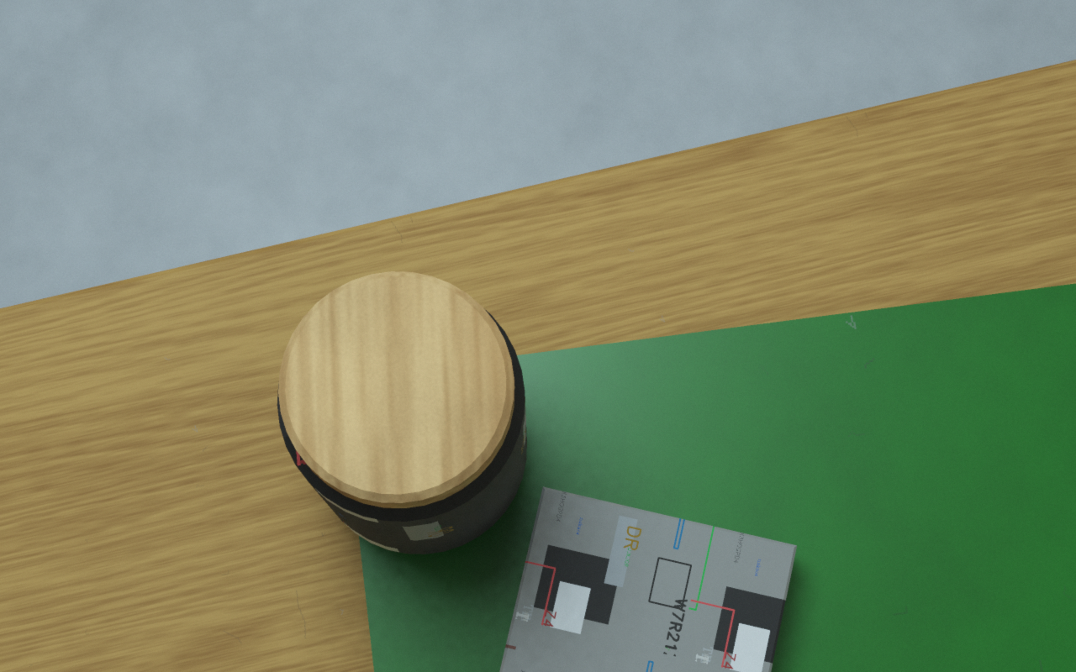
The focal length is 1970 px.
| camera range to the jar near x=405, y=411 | 50.6 centimeters |
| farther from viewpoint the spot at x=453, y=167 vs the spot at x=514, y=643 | The spot at x=453, y=167 |
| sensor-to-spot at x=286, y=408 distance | 50.6 centimeters |
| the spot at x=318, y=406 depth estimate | 50.6 centimeters |
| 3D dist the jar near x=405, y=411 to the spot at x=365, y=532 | 8.1 centimeters |
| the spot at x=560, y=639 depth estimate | 58.5 centimeters |
